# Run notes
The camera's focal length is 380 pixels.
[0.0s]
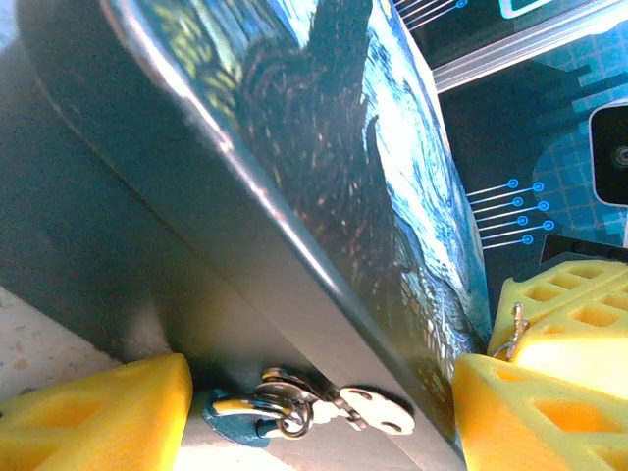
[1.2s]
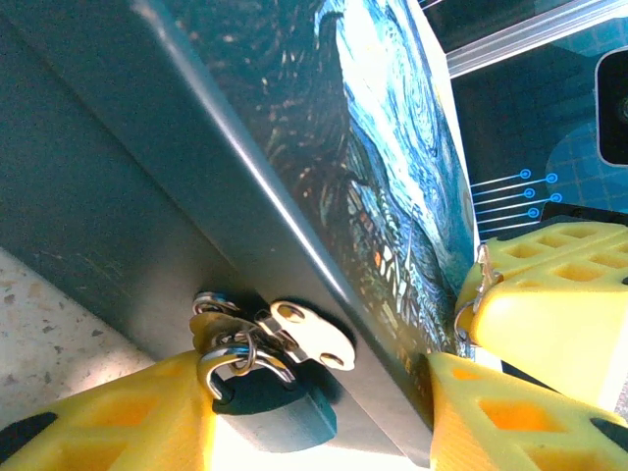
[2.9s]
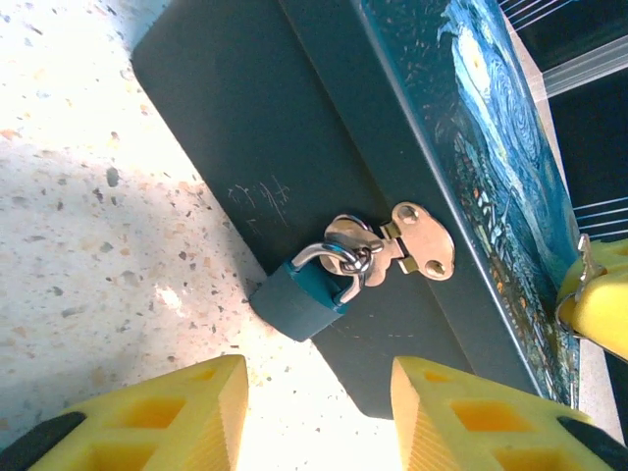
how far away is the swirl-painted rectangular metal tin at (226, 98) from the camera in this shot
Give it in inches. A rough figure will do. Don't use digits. Four inches.
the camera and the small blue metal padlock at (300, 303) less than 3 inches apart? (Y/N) N.
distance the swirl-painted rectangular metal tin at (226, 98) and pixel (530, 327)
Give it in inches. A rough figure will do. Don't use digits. Four inches.
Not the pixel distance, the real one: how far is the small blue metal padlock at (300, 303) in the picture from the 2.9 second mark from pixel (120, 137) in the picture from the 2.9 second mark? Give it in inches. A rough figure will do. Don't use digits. Three inches.
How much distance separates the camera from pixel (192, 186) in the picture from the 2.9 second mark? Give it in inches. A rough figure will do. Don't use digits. Five inches.
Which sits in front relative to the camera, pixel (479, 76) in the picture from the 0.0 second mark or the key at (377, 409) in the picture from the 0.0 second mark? The key at (377, 409) in the picture from the 0.0 second mark.
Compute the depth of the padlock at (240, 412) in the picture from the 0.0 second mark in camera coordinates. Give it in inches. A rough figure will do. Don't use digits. Four inches.
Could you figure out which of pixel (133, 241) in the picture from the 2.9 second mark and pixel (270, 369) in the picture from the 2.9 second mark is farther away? Pixel (270, 369) in the picture from the 2.9 second mark.
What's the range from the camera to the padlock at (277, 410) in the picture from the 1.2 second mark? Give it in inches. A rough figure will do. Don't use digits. Three inches.
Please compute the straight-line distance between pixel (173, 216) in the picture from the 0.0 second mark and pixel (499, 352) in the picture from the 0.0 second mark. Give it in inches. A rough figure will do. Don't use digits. Four inches.
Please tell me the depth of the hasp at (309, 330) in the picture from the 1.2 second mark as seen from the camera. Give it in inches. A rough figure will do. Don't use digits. Three inches.
